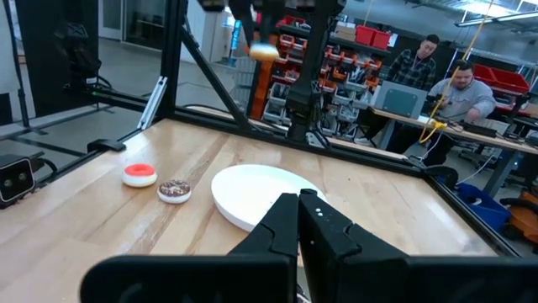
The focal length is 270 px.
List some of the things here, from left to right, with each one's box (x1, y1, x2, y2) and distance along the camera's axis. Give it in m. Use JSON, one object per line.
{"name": "black camera", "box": [0, 155, 35, 209], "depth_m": 0.322}
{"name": "chocolate sprinkled donut", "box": [158, 179, 191, 197], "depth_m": 0.405}
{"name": "white plate", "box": [211, 165, 326, 231], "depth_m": 0.445}
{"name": "red plastic bin", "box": [356, 25, 376, 45], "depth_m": 1.938}
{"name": "red plastic bin", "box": [372, 30, 391, 50], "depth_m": 1.943}
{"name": "gray laptop", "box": [374, 81, 428, 119], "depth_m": 1.981}
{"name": "blue plastic bin", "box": [456, 183, 510, 231], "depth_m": 2.030}
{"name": "red plastic bin", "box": [491, 68, 530, 93], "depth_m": 3.152}

